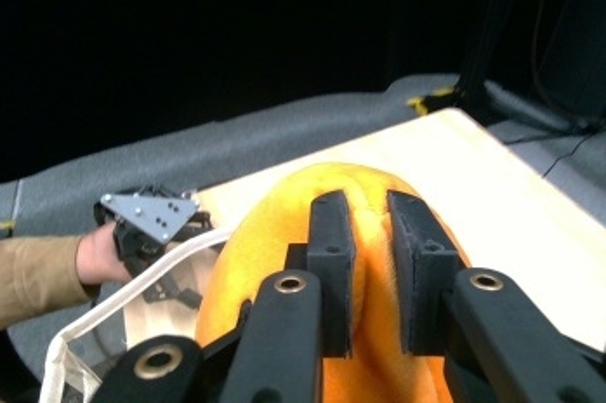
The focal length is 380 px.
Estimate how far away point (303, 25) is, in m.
1.608
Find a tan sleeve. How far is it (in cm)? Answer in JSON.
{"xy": [23, 284], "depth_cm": 39.0}
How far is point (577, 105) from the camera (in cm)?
154.4
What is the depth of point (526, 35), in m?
1.470
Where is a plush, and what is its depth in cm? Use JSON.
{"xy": [388, 376], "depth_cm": 8.4}
